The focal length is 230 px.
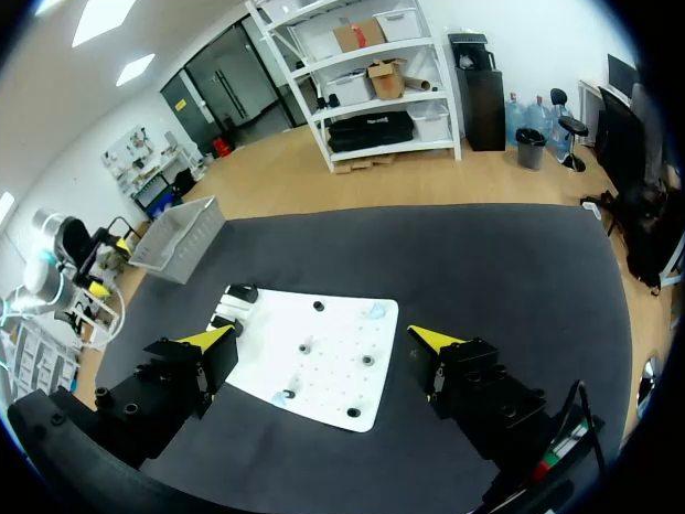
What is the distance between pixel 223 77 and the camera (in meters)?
2.670

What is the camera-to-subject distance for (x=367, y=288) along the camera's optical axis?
1.010ft

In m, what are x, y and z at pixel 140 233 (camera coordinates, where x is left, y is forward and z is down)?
(3.379, 2.826, -0.366)

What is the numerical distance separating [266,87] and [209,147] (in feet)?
6.247

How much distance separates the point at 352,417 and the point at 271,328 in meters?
0.167

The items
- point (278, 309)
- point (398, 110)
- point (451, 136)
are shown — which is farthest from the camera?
point (398, 110)

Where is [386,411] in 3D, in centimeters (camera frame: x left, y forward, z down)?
(-4.8, 20.2, 16.2)

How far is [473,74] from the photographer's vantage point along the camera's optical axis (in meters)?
1.125

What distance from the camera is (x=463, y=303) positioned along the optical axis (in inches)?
9.76

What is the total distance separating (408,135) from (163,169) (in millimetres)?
4253

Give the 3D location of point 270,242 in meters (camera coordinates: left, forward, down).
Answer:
(0.140, 0.441, -0.029)

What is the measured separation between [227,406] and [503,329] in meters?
0.364

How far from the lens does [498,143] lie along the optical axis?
1.493 metres

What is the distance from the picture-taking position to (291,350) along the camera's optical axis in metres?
0.278

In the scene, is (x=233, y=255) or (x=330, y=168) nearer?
(x=233, y=255)

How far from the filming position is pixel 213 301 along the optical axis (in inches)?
15.30

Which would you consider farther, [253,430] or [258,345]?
[258,345]

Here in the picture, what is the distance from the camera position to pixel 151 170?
118.20 inches

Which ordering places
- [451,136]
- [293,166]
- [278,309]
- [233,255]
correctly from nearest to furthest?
[278,309], [233,255], [451,136], [293,166]

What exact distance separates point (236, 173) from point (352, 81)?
2389mm

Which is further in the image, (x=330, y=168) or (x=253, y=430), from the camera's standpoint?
(x=330, y=168)

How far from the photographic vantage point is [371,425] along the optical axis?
0.194 meters

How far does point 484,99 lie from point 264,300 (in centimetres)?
200.5
